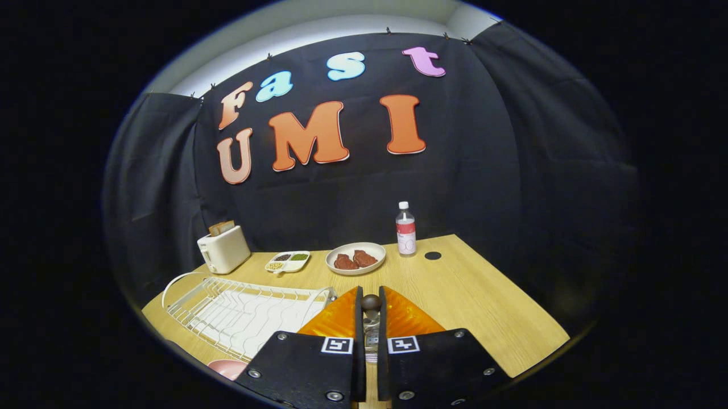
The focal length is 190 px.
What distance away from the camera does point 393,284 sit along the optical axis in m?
0.425

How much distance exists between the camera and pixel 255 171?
0.748 meters

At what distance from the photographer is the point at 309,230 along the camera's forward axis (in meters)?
0.782

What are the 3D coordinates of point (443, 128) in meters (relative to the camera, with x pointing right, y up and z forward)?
(0.300, 0.391, 0.649)

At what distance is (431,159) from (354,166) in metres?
0.306

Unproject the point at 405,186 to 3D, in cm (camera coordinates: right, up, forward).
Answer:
(14.0, 11.6, 71.2)

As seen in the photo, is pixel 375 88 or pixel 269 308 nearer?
pixel 269 308

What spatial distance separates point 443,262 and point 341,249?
0.349 meters

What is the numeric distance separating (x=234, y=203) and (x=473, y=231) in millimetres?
1181

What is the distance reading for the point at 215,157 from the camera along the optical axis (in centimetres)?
74.5

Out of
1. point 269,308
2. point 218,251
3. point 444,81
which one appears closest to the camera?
point 269,308

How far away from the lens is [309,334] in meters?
0.067

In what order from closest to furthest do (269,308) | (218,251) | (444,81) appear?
1. (269,308)
2. (218,251)
3. (444,81)

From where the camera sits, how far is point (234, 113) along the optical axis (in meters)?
0.689

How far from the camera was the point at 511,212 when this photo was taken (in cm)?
68.3

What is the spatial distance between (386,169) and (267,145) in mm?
562

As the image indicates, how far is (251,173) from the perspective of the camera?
29.61 inches

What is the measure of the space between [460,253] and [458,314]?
0.280 m

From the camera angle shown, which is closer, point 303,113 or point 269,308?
point 269,308

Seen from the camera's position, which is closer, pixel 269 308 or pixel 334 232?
pixel 269 308

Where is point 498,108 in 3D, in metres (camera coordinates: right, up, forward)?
(0.611, 0.563, 0.586)

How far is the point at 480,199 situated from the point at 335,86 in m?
0.852

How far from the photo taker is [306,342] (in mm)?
60
